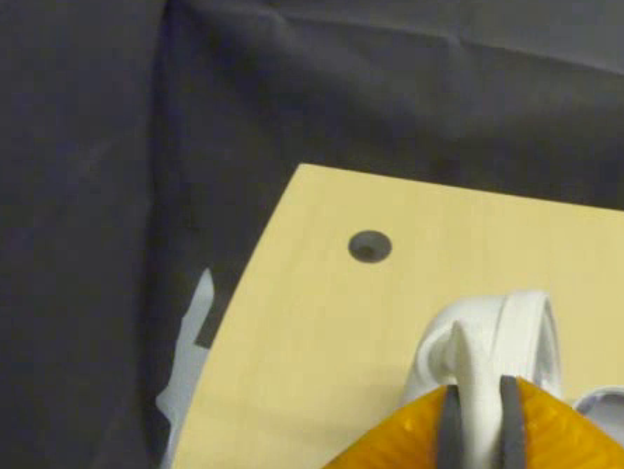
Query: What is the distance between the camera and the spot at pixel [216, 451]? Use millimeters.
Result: 470
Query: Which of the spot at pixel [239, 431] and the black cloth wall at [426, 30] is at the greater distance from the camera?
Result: black cloth wall at [426, 30]
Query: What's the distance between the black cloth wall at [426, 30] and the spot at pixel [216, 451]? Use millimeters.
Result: 848
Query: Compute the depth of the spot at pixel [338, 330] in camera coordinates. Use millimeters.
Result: 573
